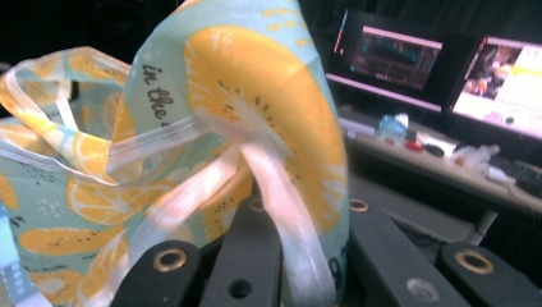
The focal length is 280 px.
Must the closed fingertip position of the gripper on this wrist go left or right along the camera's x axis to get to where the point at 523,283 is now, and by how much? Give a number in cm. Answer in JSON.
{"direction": "right", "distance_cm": 4.0}

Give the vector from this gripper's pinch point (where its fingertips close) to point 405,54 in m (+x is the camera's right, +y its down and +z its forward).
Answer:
(0.642, -0.482, 1.217)

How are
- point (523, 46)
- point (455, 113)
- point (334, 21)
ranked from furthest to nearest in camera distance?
point (334, 21) → point (455, 113) → point (523, 46)

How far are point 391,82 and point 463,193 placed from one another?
68.2cm

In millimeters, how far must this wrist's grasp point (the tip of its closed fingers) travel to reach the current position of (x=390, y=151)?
1057

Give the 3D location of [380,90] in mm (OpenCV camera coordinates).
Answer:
(565, -325, 1426)

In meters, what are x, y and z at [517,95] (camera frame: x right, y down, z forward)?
(1.030, -0.242, 1.152)

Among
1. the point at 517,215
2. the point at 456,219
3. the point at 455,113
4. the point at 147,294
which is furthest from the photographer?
the point at 456,219

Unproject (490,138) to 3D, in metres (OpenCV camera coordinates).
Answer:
(1.012, -0.067, 1.268)

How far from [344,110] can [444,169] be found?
0.568m

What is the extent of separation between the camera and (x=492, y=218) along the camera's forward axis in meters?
1.304

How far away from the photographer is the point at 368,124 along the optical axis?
4.324 ft

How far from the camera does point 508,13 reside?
1399 millimetres

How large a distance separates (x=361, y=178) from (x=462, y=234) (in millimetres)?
582

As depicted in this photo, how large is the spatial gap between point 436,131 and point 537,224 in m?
0.623

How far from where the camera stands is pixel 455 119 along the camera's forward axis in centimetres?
132.3

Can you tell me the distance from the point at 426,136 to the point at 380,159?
49.7cm

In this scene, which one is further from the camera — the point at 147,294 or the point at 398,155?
the point at 398,155

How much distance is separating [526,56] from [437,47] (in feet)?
1.038

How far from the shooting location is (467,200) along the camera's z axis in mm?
920

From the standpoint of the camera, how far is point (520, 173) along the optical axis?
108.2 cm

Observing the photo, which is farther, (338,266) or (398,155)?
(398,155)

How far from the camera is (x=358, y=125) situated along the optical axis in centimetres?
127.3

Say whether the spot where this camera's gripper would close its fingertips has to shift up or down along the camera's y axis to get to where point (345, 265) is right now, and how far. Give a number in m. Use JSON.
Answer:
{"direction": "down", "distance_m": 0.021}

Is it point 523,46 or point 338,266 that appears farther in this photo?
point 523,46

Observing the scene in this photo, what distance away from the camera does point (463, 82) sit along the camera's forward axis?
49.44 inches

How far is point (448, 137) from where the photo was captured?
4.457 ft
